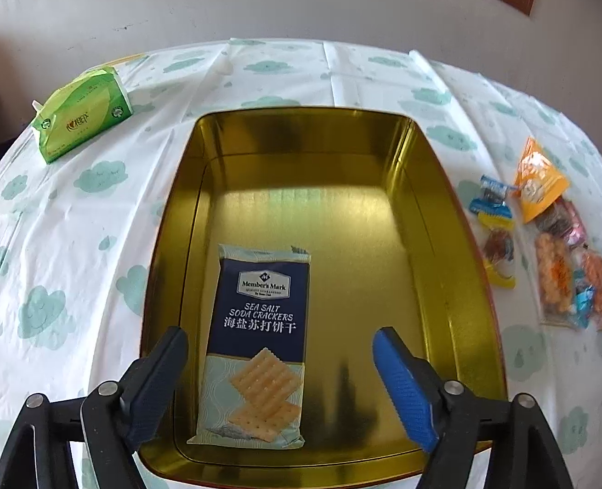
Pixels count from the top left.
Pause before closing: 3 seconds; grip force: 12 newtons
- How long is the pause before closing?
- The pause before closing is 3 seconds.
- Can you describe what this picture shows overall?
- A table with a white, cloud-patterned cover holds a shiny gold tray with a packet lying inside it. A green package sits to the left, and several small wrapped snacks are grouped on the right. Two dark gripper fingers reach in from the bottom of the view.
- Which one's further back, the point at (x=143, y=95) or the gold tin located at (x=457, y=237)?
- The point at (x=143, y=95).
- depth from camera for the point at (x=122, y=349)
- Around 0.15 m.
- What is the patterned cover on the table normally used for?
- It is normally used to protect and decorate a table.
- From where this photo was taken, how far away is the point at (x=460, y=214)?
- Around 0.15 m.
- Taking 0.1 m as the threshold, is the point at (x=154, y=177) beyond it from the camera?
- Yep.
